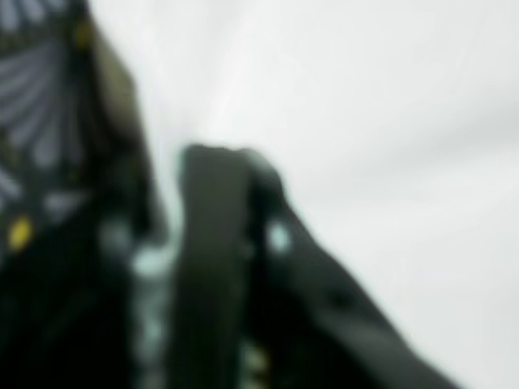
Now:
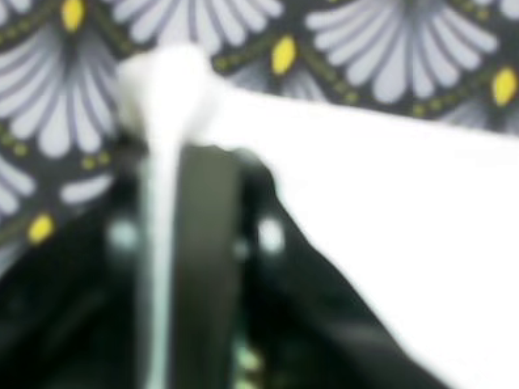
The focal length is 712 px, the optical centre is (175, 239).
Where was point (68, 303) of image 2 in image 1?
on the gripper
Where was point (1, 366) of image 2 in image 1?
on the gripper
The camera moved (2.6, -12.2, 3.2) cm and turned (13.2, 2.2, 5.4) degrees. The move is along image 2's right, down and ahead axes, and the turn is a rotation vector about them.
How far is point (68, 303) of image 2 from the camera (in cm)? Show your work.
Match in image 1: it moves with the camera, so can't triangulate
Depth ≈ 8.4 cm
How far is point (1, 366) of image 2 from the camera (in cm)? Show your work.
Match in image 1: it moves with the camera, so can't triangulate
Depth ≈ 7.3 cm
